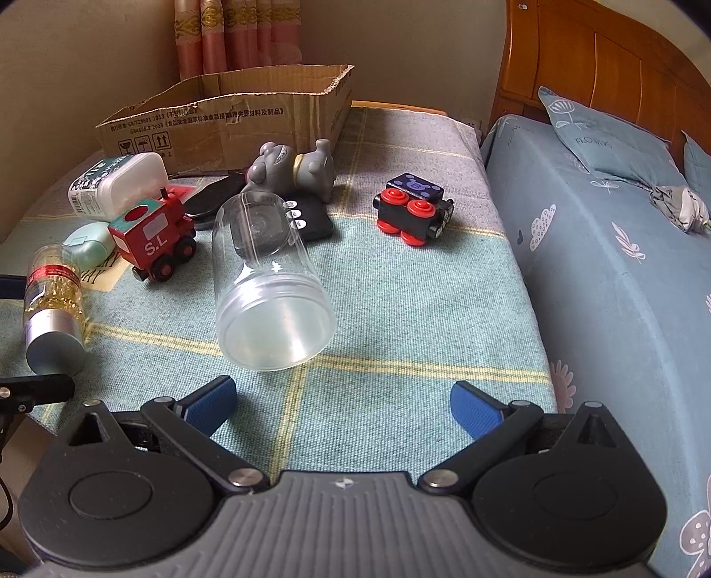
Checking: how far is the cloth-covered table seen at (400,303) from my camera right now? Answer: 19.1 centimeters
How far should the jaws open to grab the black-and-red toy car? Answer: 5.0 centimeters
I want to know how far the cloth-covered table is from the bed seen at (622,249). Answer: 53.3 centimeters
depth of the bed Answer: 43.0 centimeters
